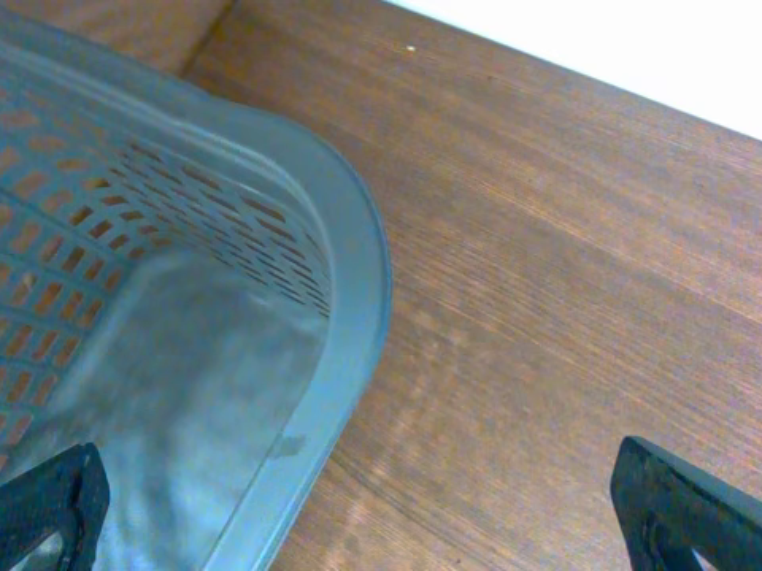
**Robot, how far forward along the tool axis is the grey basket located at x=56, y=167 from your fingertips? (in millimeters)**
approx. 275 mm

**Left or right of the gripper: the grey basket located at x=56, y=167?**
left

